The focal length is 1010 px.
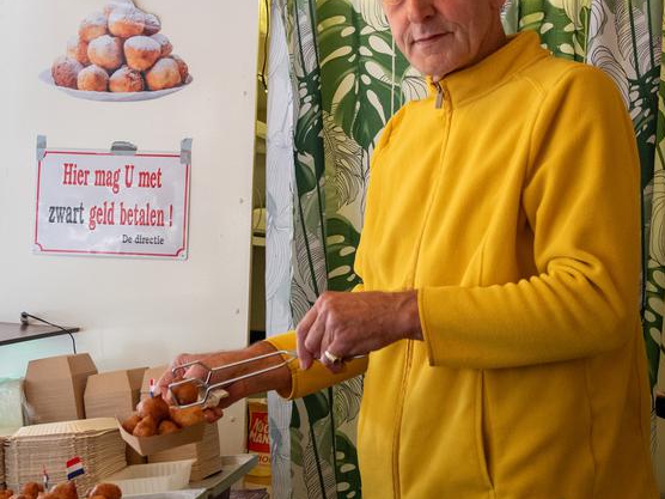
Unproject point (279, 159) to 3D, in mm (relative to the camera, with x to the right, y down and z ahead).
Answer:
(-153, -258, 2885)

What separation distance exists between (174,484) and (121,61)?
145 centimetres

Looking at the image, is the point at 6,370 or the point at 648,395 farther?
the point at 6,370

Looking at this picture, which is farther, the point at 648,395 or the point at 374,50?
the point at 374,50

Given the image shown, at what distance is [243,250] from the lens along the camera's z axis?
300cm

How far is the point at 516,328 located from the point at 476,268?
14 cm

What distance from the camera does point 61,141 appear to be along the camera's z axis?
312 centimetres

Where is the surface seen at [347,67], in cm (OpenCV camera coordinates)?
(4, -53, 294)

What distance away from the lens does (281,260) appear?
2.87 meters

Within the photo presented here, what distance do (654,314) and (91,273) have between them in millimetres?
1654

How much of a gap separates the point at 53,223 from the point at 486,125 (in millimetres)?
1883

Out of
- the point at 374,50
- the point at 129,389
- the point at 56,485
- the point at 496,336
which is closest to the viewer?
the point at 496,336

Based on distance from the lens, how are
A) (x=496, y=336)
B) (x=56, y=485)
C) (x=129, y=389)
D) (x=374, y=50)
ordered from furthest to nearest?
(x=374, y=50), (x=129, y=389), (x=56, y=485), (x=496, y=336)

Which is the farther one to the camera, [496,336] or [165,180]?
[165,180]

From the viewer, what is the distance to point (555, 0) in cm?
283

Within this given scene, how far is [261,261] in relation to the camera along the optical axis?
3.05 meters

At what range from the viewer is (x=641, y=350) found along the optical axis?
5.44ft

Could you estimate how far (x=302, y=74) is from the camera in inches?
113

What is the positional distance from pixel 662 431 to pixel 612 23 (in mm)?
1112

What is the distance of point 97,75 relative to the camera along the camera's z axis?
309 cm

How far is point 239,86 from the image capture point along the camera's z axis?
3.00 meters

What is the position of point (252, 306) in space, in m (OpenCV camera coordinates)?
(-0.24, 0.17, 3.05)

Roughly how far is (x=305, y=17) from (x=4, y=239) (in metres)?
1.19
